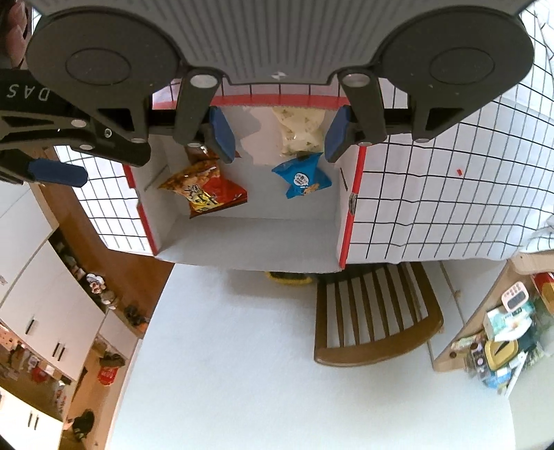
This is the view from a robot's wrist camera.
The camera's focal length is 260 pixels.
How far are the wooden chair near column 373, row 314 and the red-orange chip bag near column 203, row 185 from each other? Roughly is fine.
~789 mm

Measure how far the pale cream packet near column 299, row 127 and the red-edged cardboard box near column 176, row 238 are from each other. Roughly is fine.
~252 mm

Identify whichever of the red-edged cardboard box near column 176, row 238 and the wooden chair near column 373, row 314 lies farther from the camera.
the wooden chair

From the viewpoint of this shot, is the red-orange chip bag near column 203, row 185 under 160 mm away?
no

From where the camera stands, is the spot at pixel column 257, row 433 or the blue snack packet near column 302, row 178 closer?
the blue snack packet near column 302, row 178

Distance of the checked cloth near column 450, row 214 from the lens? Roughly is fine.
~392 mm

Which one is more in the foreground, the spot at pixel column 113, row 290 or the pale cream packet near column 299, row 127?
the pale cream packet near column 299, row 127

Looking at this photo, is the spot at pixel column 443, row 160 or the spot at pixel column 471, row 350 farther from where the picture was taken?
the spot at pixel column 471, row 350

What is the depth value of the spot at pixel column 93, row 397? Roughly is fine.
~1801 mm

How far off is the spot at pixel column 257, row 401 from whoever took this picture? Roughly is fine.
~813 mm

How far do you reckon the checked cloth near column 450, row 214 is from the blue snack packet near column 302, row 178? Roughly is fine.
~289 mm

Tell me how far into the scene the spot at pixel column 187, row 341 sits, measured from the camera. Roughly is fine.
~1041 mm

